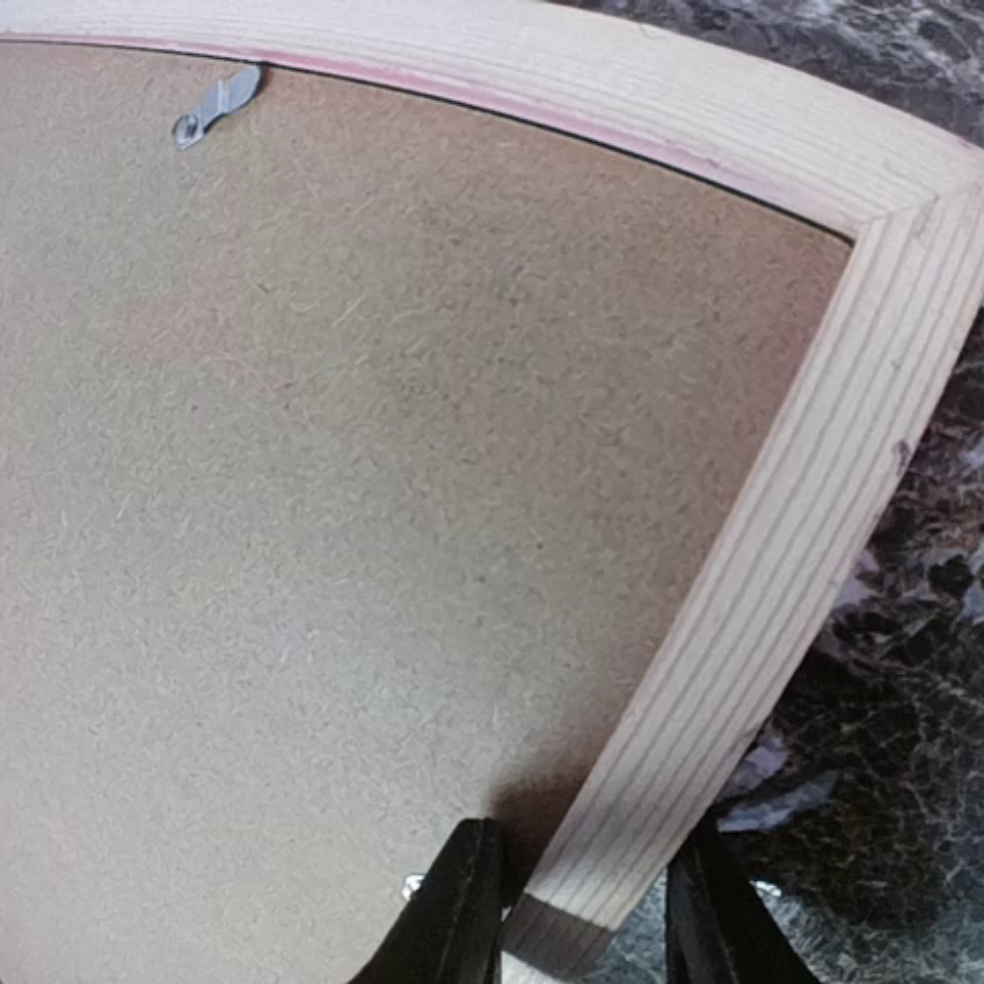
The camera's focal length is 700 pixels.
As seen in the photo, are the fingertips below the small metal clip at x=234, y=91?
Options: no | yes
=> yes
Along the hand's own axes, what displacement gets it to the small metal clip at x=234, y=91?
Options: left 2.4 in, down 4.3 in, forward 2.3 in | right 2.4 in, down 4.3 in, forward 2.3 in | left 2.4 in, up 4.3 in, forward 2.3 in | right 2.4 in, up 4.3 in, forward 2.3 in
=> left 2.4 in, up 4.3 in, forward 2.3 in
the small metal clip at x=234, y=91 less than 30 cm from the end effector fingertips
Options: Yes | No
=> Yes
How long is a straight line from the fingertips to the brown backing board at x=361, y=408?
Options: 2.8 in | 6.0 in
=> 2.8 in
